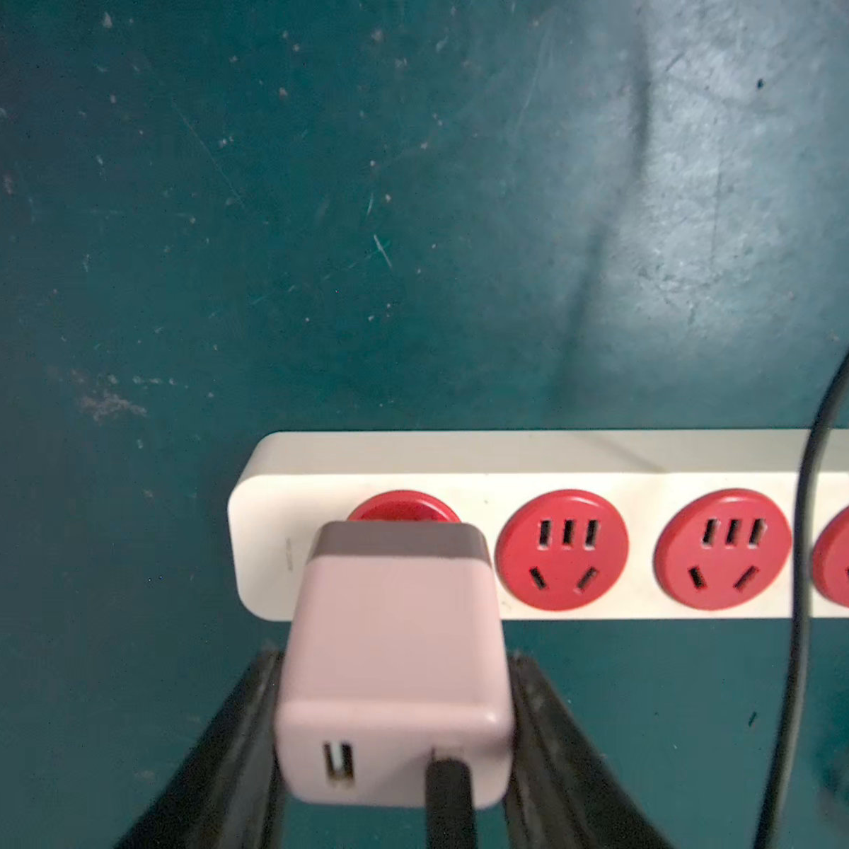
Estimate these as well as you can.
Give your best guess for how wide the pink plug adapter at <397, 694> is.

3.9 cm

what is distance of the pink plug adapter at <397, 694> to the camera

7.7 cm

